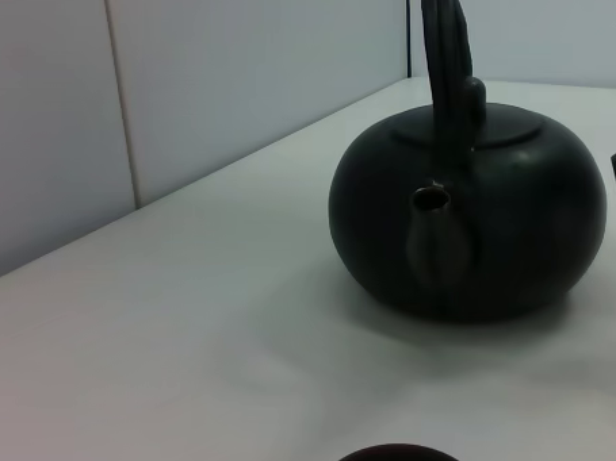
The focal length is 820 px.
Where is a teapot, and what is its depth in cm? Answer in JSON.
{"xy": [471, 215], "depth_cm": 34.0}
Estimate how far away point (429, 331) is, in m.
0.383
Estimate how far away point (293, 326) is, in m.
0.397
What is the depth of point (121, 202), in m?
0.547
